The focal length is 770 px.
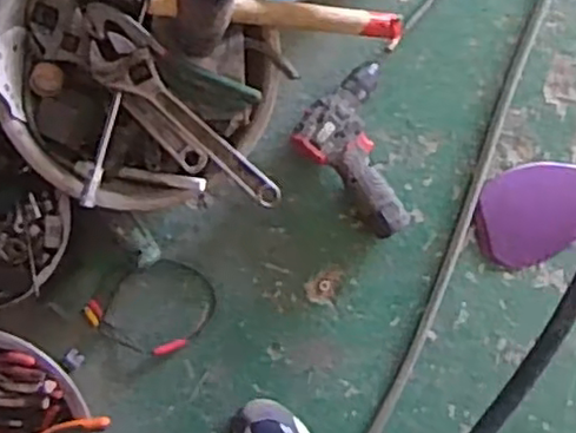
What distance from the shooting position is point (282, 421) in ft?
3.490

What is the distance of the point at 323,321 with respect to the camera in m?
1.105

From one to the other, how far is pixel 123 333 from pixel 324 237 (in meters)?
0.317

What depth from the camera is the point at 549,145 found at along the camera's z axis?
110.7 cm

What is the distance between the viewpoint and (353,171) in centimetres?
103.8

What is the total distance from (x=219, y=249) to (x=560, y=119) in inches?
19.63

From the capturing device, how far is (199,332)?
1.073 meters

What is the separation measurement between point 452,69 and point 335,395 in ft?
1.592

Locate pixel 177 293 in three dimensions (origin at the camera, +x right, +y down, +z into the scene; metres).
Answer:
(-0.155, 0.107, 1.055)

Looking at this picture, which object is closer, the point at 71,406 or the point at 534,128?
the point at 71,406

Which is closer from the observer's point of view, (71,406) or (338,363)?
(71,406)

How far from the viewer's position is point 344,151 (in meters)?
1.024

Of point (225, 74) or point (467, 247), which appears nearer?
point (225, 74)

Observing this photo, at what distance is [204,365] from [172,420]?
0.321 feet

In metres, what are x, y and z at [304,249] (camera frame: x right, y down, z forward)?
(0.022, 0.047, 1.095)

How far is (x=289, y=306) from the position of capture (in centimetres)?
109.4

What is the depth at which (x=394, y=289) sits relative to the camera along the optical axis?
1114mm

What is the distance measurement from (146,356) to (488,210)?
52.3cm

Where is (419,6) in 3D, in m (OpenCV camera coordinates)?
(0.175, -0.282, 1.072)

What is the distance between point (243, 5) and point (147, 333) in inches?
18.30

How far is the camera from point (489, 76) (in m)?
1.089
